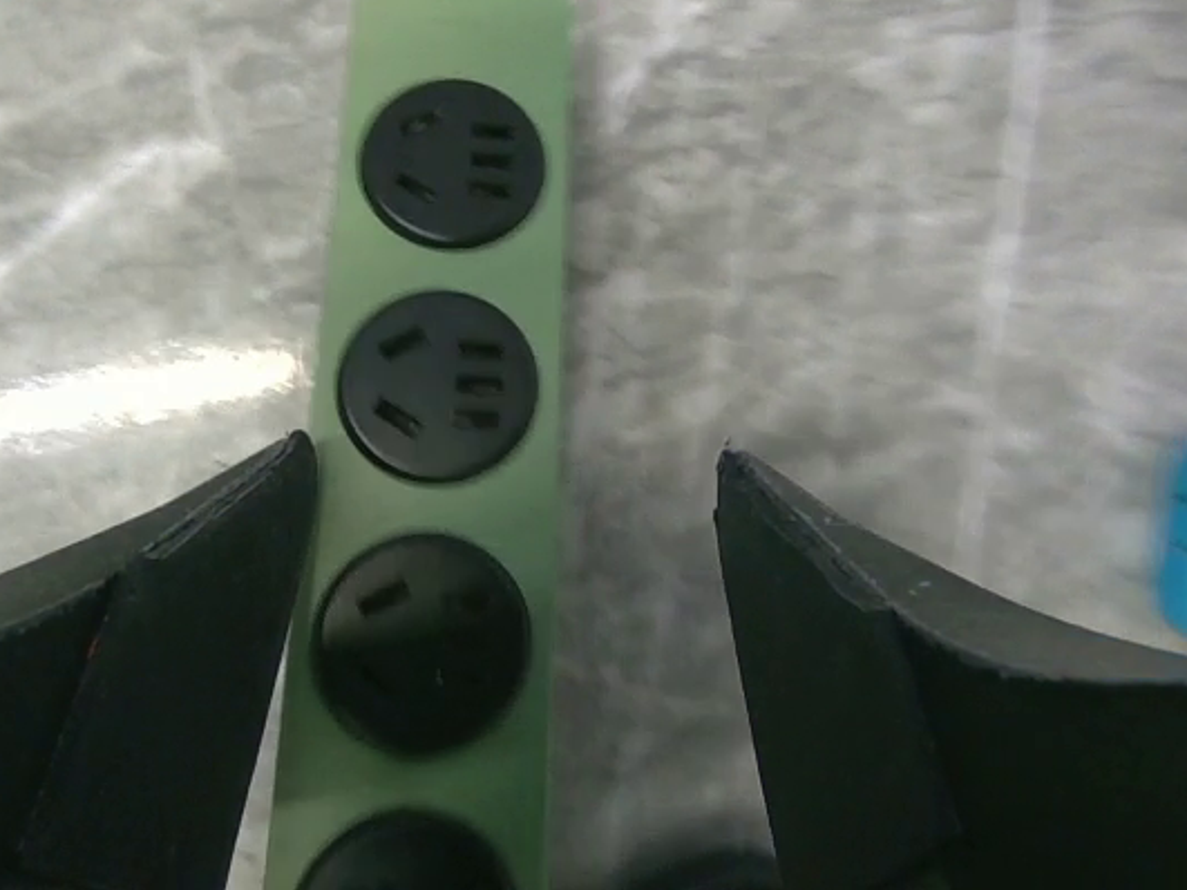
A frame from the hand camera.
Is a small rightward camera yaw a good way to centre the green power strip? No
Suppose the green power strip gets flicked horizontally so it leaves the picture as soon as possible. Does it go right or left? Left
